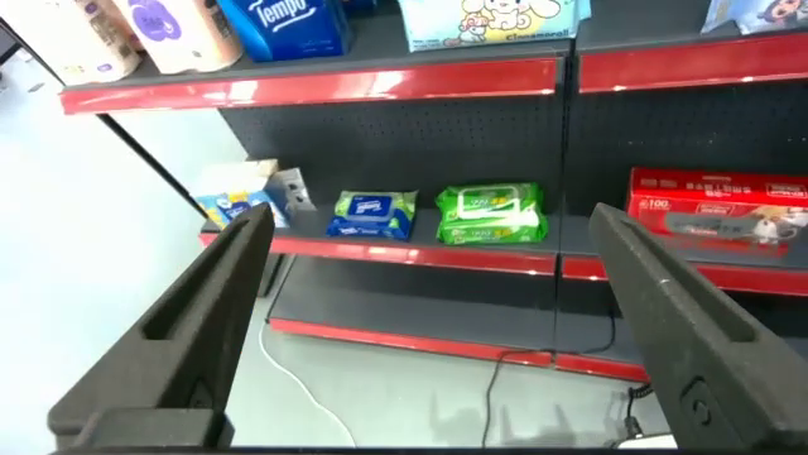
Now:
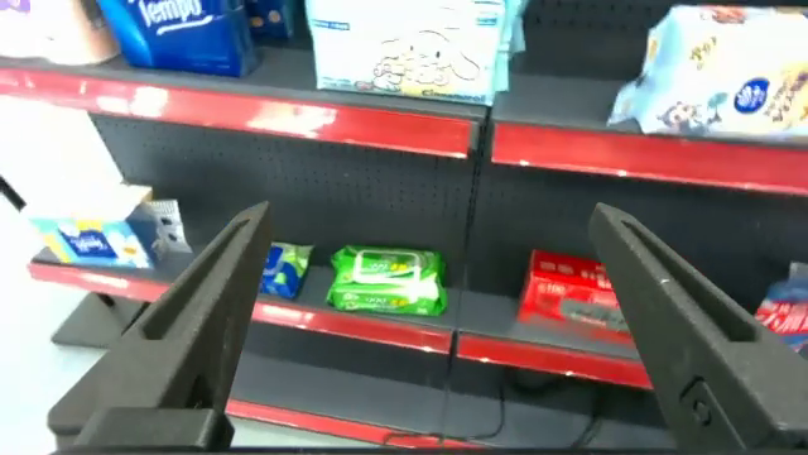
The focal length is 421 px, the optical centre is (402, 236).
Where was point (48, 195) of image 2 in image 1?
[204, 178]
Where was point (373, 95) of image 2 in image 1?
[460, 49]
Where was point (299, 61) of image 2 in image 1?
[389, 27]
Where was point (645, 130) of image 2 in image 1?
[745, 32]
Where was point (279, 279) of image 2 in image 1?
[393, 224]
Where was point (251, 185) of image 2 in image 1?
[356, 144]
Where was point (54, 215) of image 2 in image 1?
[212, 193]
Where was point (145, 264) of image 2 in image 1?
[282, 224]
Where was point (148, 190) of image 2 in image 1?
[274, 162]
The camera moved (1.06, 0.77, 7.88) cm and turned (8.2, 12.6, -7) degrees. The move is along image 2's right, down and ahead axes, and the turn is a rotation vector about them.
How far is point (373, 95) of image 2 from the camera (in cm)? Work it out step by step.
In image 1: (460, 49)
Lens distortion: small
With the camera's turn undone = (460, 49) rotated by (-8.2, -12.6, 7) degrees = (384, 121)
Disparity in y = 121 - 95 = 26 px
Pixels from centre = 121 - 236 = -115 px
Depth = (focal length * move down - pixels from centre * move ahead) / disparity = (421 * 0.77 - (-115) * 7.88) / 26 = (324.17 - (-906.2)) / 26 = 1230.37 / 26 = 47.3 cm
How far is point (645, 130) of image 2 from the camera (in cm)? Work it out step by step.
In image 1: (745, 32)
Lens distortion: small
With the camera's turn undone = (745, 32) rotated by (-8.2, -12.6, 7) degrees = (616, 153)
Disparity in x = 616 - 645 = -29 px
Pixels from centre = 616 - 402 = 214 px
Depth = (focal length * move right - pixels from centre * move ahead) / disparity = (421 * 1.06 - 214 * 7.88) / (-29) = (446.26 - 1686.32) / (-29) = -1240.06 / (-29) = 42.8 cm
